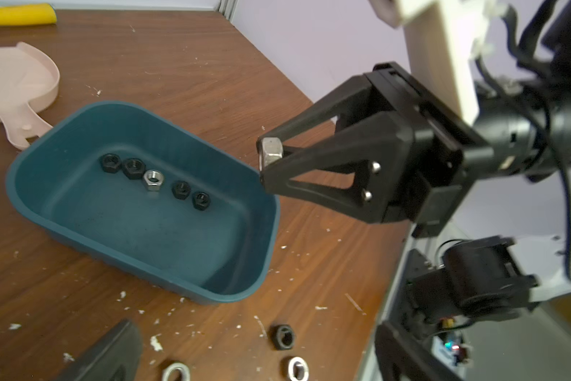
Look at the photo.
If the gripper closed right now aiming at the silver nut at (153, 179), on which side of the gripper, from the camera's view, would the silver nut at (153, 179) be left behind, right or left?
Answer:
left
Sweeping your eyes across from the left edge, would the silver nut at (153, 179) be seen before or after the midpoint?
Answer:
before
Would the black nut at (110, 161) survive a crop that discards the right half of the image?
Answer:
yes
